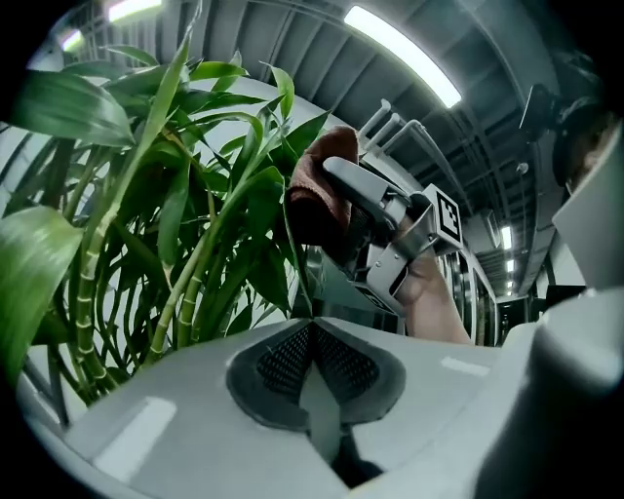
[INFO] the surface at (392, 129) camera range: 105 cm
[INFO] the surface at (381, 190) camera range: 13 cm
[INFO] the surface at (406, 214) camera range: 14 cm
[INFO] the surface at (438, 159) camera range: 116 cm
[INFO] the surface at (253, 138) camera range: 16 cm
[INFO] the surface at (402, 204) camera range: 14 cm
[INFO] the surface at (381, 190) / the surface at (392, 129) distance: 156 cm
